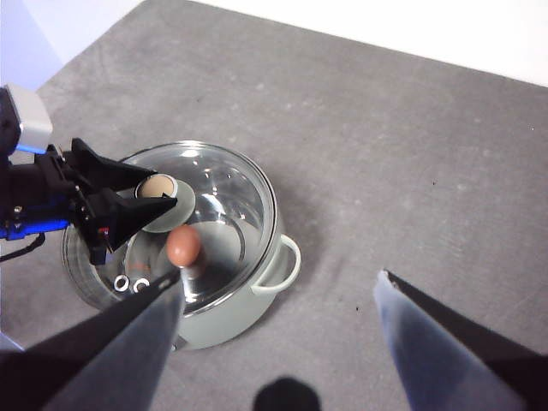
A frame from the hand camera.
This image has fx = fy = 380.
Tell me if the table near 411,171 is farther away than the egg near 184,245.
yep
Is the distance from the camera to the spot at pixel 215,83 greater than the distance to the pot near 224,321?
yep
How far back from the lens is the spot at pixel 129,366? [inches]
3.6 in
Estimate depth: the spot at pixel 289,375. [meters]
0.475 m
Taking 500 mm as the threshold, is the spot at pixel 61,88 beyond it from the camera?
yep
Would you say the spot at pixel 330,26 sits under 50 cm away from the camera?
nope
